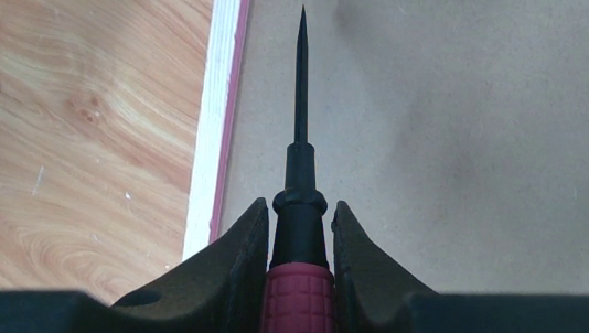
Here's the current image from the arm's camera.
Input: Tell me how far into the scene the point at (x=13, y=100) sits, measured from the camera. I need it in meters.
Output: 0.306 m
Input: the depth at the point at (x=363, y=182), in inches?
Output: 8.5 in
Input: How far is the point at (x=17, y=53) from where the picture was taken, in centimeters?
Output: 29.7 cm
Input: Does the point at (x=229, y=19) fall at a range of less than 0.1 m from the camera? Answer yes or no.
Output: no
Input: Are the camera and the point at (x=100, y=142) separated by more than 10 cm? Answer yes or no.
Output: yes
